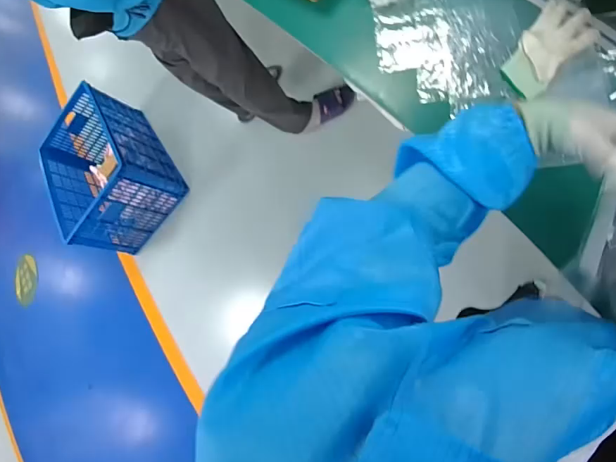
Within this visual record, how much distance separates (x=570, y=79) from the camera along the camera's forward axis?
537 millimetres

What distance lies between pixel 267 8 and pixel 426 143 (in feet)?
2.28

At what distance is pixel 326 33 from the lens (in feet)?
2.56

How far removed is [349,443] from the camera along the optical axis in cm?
17.4

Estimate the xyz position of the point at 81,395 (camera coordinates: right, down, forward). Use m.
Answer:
(-1.359, 1.117, 2.350)

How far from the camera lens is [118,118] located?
6.571 feet

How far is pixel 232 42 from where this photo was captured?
1228 millimetres

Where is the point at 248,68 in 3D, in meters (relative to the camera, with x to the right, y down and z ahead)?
(-0.191, -0.530, 1.340)

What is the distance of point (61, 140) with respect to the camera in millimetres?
2183

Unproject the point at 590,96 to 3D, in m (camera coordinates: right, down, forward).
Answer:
(0.434, -0.172, 0.530)

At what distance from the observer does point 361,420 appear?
181 mm

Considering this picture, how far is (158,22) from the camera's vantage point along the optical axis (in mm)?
999

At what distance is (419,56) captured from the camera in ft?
2.18
